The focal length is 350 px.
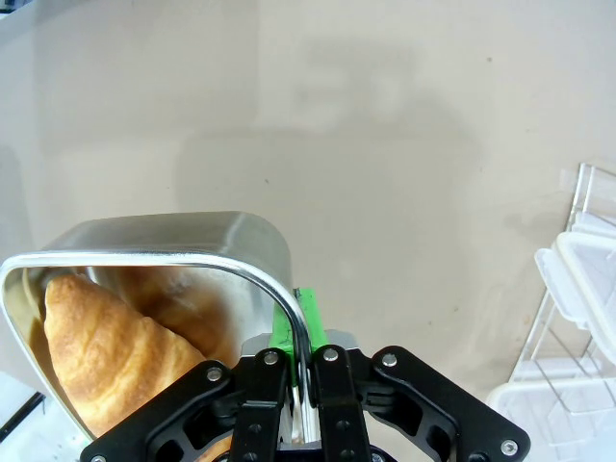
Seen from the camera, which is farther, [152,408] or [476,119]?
[476,119]

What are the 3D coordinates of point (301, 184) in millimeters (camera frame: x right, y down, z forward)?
(-5, -41, 270)

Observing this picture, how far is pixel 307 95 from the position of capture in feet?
0.80

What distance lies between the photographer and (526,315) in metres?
0.28

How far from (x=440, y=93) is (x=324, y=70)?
0.284 ft

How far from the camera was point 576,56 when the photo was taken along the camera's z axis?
0.20m

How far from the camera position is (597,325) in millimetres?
145

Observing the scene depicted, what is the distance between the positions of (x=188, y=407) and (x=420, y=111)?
0.24 metres

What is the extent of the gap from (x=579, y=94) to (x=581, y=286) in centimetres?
16.1

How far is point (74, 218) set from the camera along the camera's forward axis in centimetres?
31.1

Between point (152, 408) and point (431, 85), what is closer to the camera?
point (152, 408)

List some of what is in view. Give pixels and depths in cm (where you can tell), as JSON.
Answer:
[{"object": "croissant", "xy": [101, 357]}, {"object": "lids", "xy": [577, 279], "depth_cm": 17.5}]

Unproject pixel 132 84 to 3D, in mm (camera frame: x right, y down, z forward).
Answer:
(-152, -132, 256)

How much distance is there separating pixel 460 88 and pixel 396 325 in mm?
207

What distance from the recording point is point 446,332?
0.981 ft

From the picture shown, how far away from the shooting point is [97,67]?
253mm

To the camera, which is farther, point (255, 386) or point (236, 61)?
point (236, 61)

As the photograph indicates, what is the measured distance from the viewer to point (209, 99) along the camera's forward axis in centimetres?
25.4
